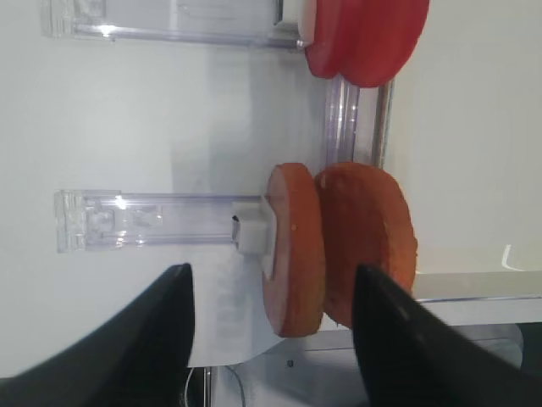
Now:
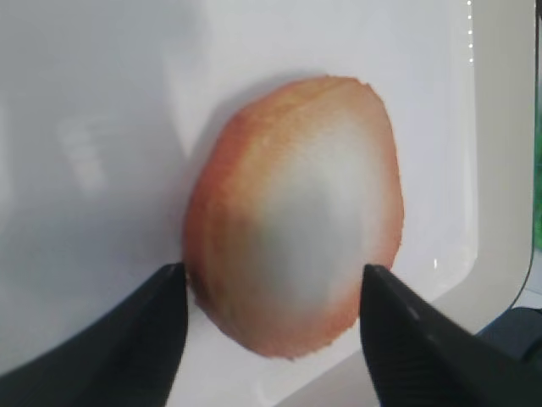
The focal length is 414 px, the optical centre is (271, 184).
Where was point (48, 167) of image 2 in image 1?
[434, 103]
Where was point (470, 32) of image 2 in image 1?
out of view
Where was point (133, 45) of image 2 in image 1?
[484, 64]
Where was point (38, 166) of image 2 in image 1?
[431, 102]
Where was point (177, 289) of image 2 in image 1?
on the gripper
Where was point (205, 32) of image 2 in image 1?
[513, 66]
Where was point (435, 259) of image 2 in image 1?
out of view
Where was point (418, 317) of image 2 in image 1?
on the gripper
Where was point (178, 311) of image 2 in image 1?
on the gripper
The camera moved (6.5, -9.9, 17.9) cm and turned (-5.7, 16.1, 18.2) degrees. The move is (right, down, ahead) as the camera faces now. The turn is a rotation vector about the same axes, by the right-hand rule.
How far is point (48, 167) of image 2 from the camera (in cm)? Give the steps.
Match in image 1: (434, 103)
Lens distortion: small
Without the rotation = (434, 103) rotated by (5.7, -16.1, -18.2) degrees = (276, 38)
Disparity in x = 276 - 48 = 228 px
Pixels from centre = 276 - 271 = 5 px
Depth = (focal length × move right - pixels from centre × move ahead) / disparity = (414 × 6.5 - 5 × 17.9) / 228 = (2691 - 89.5) / 228 = 2601.5 / 228 = 11.4 cm
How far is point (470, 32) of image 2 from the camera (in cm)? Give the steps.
Match in image 1: out of view, so can't triangulate
Depth by eye ≈ 18.3 cm
